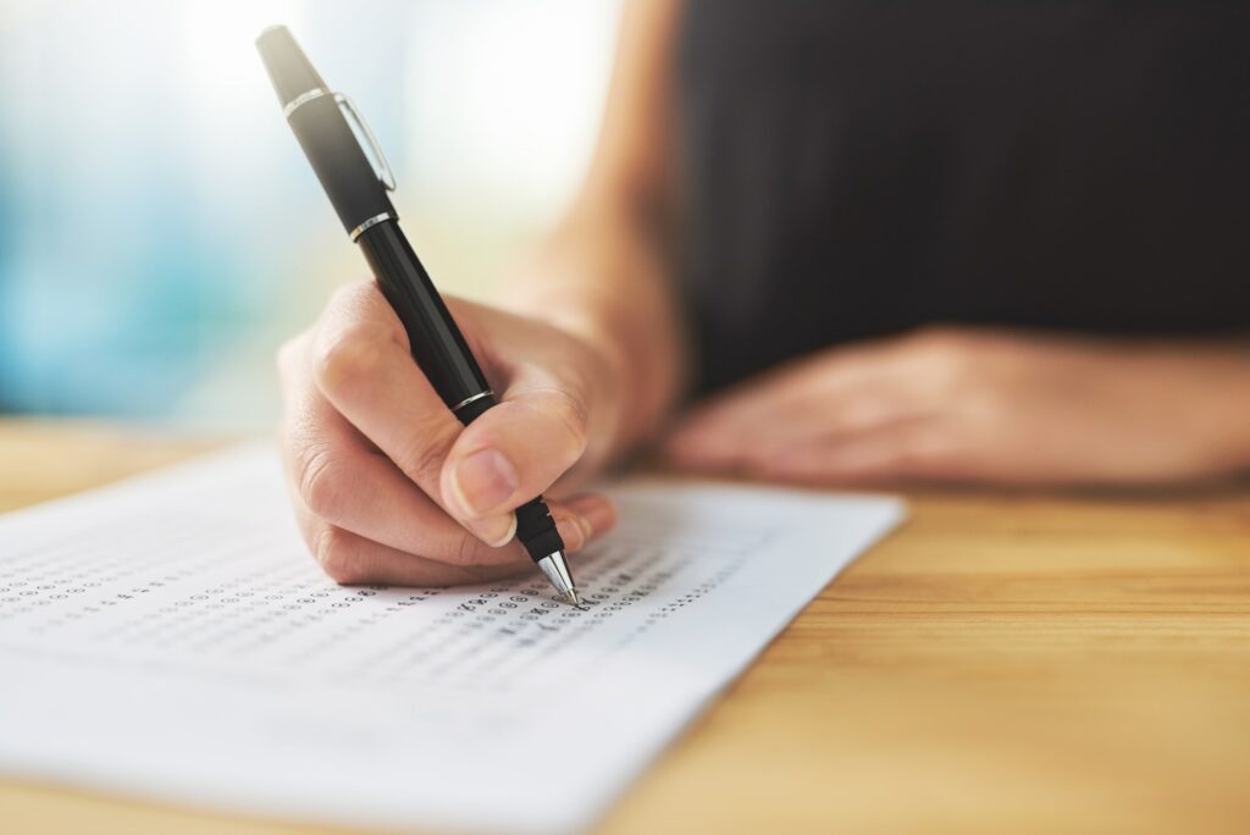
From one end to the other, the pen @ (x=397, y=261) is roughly 5.4 in.
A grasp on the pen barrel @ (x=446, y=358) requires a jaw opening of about 0.4 in.
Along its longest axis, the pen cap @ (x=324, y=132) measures 1.8 in.
